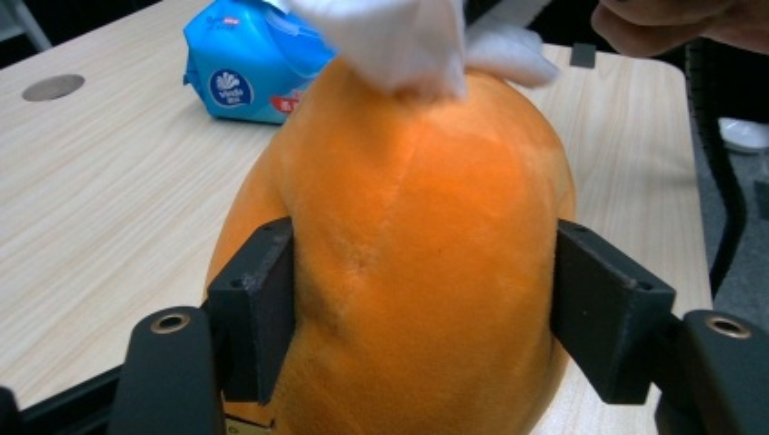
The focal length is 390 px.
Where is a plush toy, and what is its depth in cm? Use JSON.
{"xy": [418, 183], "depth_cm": 7.4}
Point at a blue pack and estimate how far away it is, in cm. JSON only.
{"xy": [260, 55], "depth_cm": 25.7}
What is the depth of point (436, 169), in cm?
7.4
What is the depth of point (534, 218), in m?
0.078
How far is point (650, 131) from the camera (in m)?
0.281
